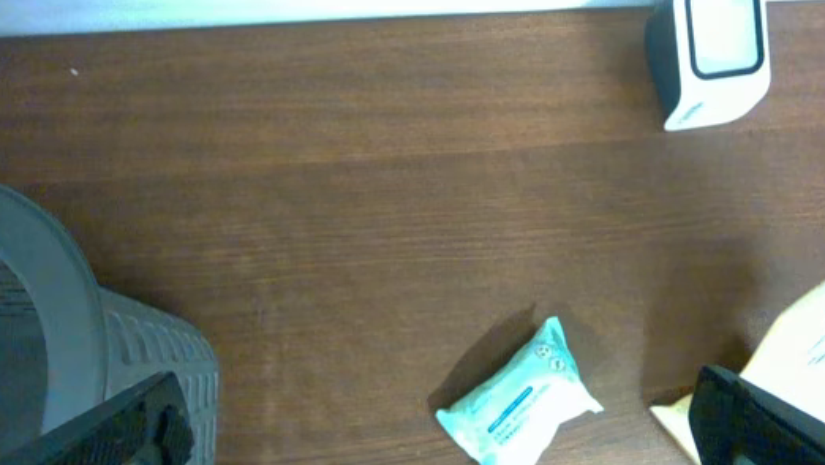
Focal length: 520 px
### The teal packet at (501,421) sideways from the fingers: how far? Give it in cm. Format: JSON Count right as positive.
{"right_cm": 4.7}

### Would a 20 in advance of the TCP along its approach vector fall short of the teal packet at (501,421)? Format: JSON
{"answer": false}

